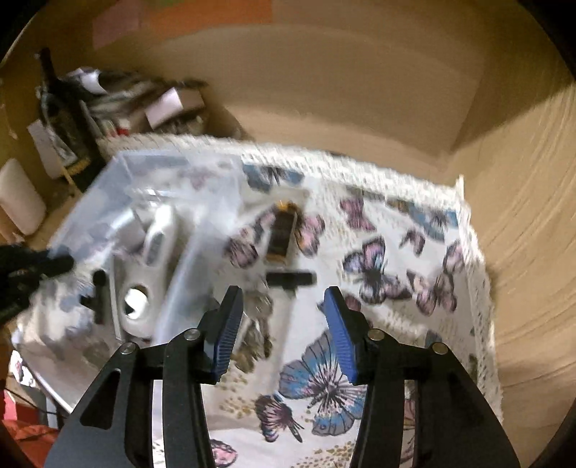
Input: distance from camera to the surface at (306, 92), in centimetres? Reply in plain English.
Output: Along the camera's viewing axis, the surface at (306, 92) is 28.1 cm out.
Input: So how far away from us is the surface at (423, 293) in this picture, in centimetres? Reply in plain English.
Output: The range from the camera to the surface at (423, 293) is 20.2 cm.
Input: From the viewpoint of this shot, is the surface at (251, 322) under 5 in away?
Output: no
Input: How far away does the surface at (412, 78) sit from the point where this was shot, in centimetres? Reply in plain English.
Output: The estimated depth of the surface at (412, 78) from the camera is 21.2 cm.
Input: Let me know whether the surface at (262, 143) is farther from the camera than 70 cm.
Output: no
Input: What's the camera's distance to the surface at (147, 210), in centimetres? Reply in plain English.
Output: Along the camera's viewing axis, the surface at (147, 210) is 24.6 cm out.
